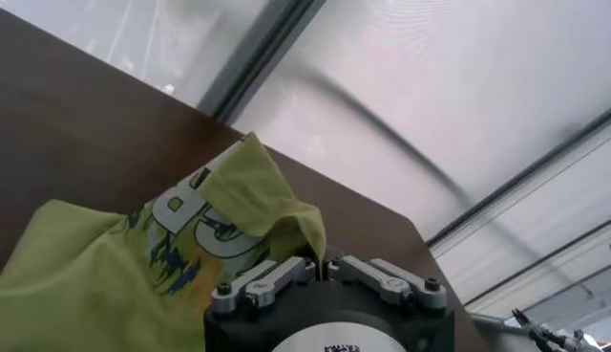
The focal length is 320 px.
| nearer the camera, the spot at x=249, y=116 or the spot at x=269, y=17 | spot at x=269, y=17 |
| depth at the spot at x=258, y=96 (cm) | 77.2 |
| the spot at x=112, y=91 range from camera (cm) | 43.3 |
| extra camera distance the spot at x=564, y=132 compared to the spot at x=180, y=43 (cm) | 38.7 |
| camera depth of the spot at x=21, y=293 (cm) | 22.9 |
